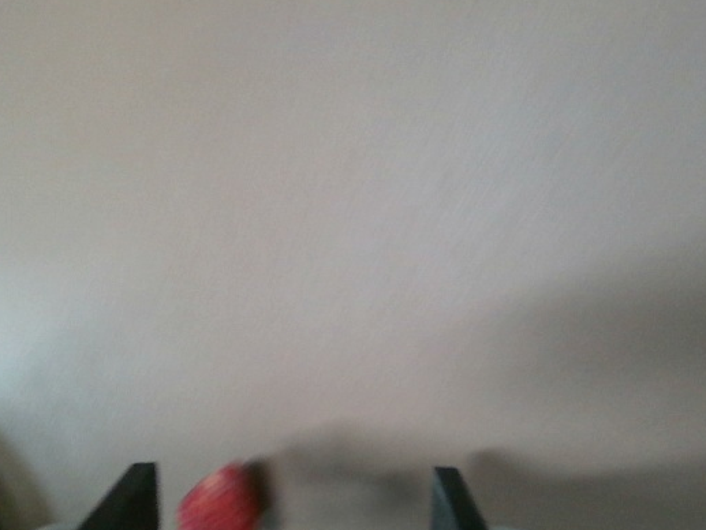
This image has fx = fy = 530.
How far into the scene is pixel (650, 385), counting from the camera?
6.0 in.

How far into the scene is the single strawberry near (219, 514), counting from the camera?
7.9 in.

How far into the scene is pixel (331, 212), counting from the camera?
7.7 in.

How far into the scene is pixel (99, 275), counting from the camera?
10.0 in.

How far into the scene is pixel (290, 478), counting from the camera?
8.3 in.

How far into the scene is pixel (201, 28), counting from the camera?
8.6 in.

